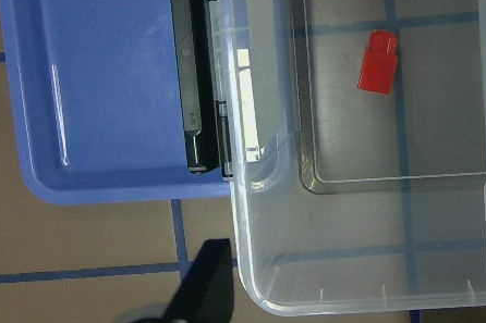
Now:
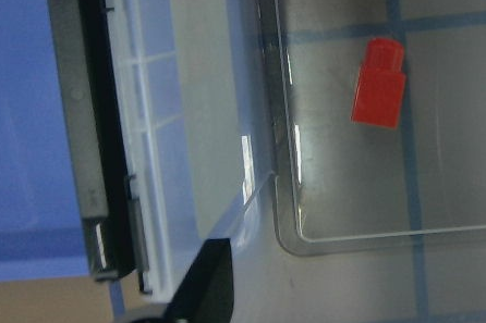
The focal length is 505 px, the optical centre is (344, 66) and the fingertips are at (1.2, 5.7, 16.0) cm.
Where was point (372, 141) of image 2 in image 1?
[373, 107]
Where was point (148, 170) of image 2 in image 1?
[233, 98]
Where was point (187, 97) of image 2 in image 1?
[253, 57]
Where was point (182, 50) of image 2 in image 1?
[251, 27]
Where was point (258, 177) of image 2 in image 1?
[289, 130]
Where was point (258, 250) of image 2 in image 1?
[287, 185]
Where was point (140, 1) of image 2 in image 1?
out of view
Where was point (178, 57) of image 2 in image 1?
[249, 31]
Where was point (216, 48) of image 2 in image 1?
[267, 30]
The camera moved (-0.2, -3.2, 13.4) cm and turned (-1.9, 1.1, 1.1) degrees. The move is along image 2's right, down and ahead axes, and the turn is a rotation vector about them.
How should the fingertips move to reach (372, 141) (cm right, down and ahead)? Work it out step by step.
In image 1: (373, 107)
Lens distortion: small
With the camera's turn undone = (373, 107) rotated by (1.9, -1.1, -1.1) degrees = (364, 90)
Shift in y = 90 - 141 = -51 px
Pixels from centre = 90 - 66 = 24 px
Depth = (focal length × move down - pixels from centre × move ahead) / shift = (505 × (-3.2) - 24 × 13.4) / (-51) = (-1616 - 321.6) / (-51) = -1937.6 / (-51) = 38.0 cm
Right of the camera = (x - centre x) × depth / focal length = (372 - 344) × 38.0 / 505 = 2.1 cm
Down from the camera = (y - centre y) × depth / focal length = (141 - 66) × 38.0 / 505 = 5.6 cm
Offset = (right, down, depth) - fingertips = (2.1, 5.6, 38.0) - (1.2, 5.7, 16.0) = (0.9, -0.1, 22.0) cm
Between the fingers? no
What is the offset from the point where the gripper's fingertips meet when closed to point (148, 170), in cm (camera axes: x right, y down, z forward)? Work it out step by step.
In image 1: (233, 98)
Lens distortion: small
With the camera's turn undone = (233, 98) rotated by (1.9, -1.1, -1.1) degrees = (223, 84)
Shift in y = 84 - 170 = -86 px
Pixels from centre = 84 - 66 = 18 px
Depth = (focal length × move down - pixels from centre × move ahead) / shift = (505 × (-3.2) - 18 × 13.4) / (-86) = (-1616 - 241.2) / (-86) = -1857.2 / (-86) = 21.6 cm
Right of the camera = (x - centre x) × depth / focal length = (148 - 344) × 21.6 / 505 = -8.4 cm
Down from the camera = (y - centre y) × depth / focal length = (170 - 66) × 21.6 / 505 = 4.4 cm
Offset = (right, down, depth) - fingertips = (-8.4, 4.4, 21.6) - (1.2, 5.7, 16.0) = (-9.6, -1.3, 5.6) cm
Between the fingers? no
